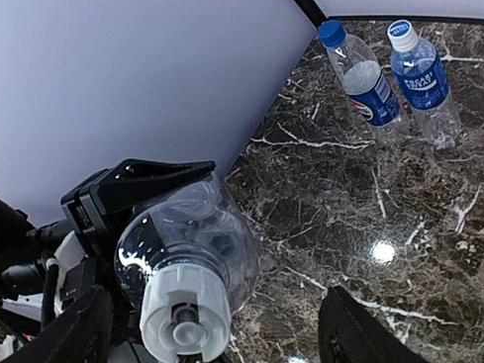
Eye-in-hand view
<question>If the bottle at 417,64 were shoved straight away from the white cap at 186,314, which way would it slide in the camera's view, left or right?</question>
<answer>right</answer>
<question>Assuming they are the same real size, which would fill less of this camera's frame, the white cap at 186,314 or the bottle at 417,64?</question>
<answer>the bottle</answer>
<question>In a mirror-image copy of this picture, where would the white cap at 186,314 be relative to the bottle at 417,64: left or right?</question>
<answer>right</answer>
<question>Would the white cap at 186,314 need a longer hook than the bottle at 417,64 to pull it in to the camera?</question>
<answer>no</answer>
